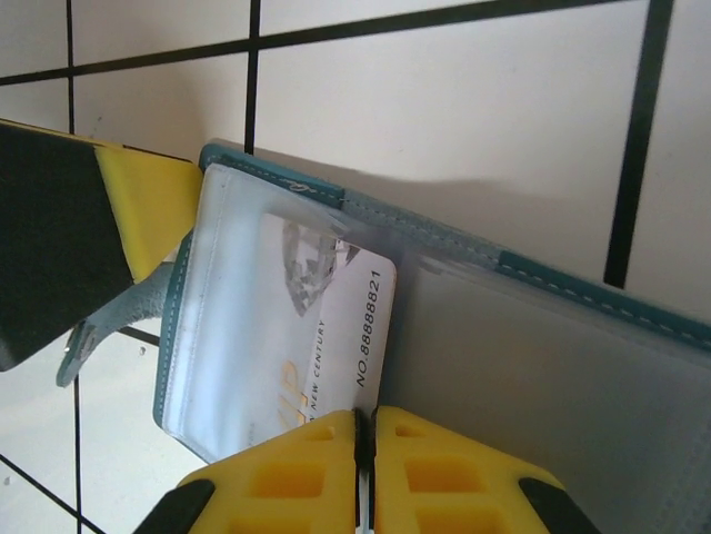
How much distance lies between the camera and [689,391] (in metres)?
0.080

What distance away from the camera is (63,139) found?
0.096 m

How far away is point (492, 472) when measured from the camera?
0.064m

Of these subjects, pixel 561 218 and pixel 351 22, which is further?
pixel 351 22

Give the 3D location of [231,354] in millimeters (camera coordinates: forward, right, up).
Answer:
(132, -37, -25)

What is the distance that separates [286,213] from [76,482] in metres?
0.185

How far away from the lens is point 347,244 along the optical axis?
0.339ft

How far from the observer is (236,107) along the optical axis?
0.133m

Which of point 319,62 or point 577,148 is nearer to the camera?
point 577,148

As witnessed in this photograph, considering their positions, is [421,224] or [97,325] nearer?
[421,224]

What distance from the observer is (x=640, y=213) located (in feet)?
0.275

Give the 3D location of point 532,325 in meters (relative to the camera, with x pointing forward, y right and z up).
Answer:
(0.093, 0.038, -0.011)

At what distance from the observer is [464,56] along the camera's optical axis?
9.8 centimetres

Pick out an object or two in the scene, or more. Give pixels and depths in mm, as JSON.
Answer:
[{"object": "card holder", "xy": [442, 230], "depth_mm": 101}, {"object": "silvery credit card", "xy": [344, 302], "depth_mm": 104}]

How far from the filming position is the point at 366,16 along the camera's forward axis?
10.9cm

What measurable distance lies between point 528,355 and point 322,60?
9.0cm

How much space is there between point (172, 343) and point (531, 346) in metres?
0.115

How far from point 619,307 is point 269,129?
0.100 m
